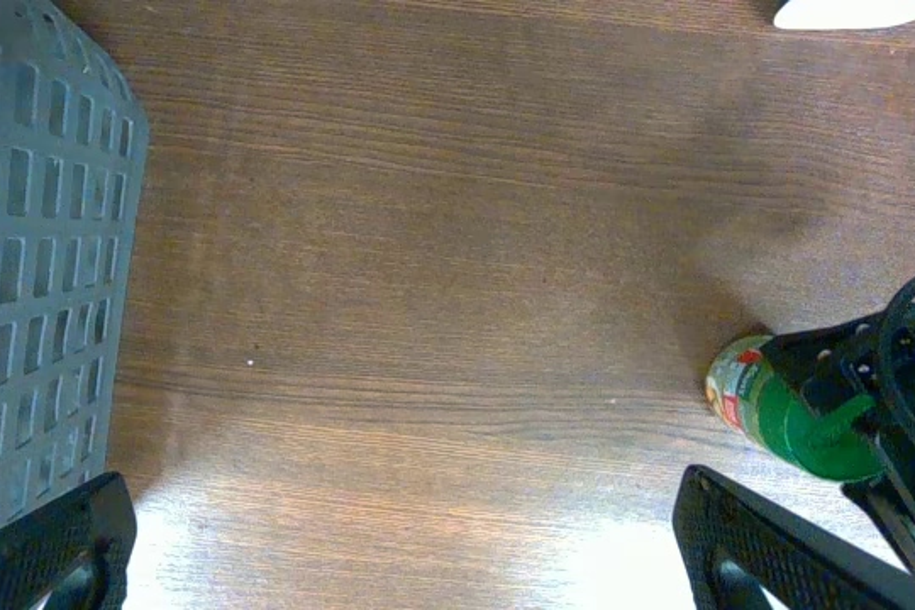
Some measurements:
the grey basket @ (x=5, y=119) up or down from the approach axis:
up
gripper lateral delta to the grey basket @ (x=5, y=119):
left: 0.16 meters
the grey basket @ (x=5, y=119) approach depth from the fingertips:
0.15 meters
